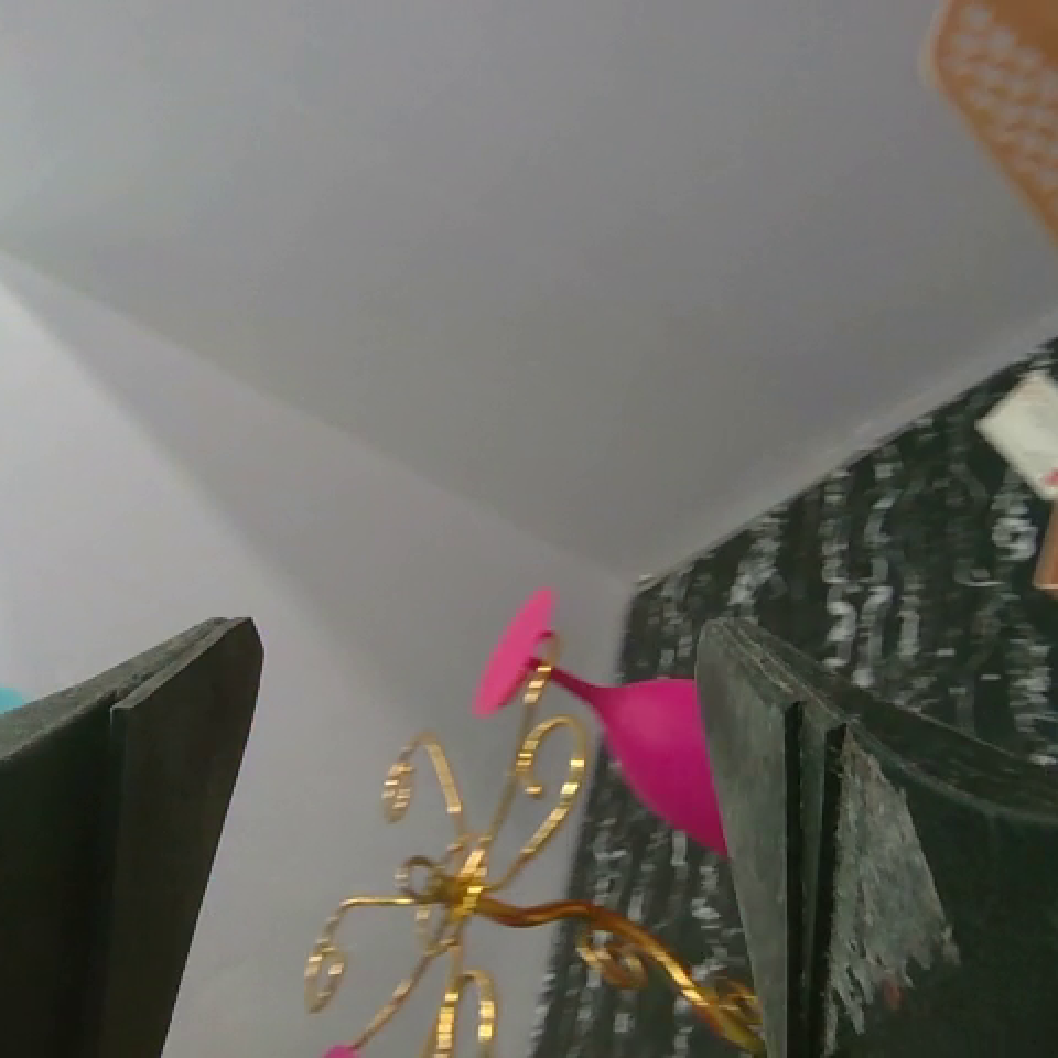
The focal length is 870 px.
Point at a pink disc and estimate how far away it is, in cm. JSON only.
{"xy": [508, 666], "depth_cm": 43.9}
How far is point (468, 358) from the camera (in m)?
0.95
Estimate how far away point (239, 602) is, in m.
0.96
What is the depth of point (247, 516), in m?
1.00
